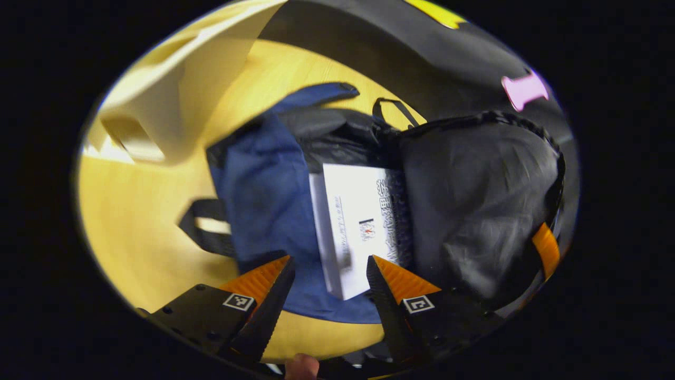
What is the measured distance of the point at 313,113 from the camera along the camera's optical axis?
0.560 ft

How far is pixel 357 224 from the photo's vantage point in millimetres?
165

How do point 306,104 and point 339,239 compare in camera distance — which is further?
point 306,104

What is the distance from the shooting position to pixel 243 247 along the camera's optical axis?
0.451 ft

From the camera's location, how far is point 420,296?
0.07m

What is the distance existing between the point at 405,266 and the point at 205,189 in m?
0.28

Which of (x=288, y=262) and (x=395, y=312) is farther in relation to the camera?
(x=288, y=262)

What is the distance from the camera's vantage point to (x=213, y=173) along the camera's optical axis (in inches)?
5.42

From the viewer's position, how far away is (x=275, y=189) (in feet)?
0.51

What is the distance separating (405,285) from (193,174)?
0.23m

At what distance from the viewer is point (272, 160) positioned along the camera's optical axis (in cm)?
16.1

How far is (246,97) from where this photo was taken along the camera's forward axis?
17.9 cm

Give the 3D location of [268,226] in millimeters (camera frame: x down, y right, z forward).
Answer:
(38, -67, 151)

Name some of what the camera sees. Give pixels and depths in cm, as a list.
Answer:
- white book (353,222): 16.3 cm

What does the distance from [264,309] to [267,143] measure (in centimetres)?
15.9

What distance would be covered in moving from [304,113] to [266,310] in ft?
0.67

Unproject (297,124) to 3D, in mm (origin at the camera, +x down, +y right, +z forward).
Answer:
(-84, -43, 167)
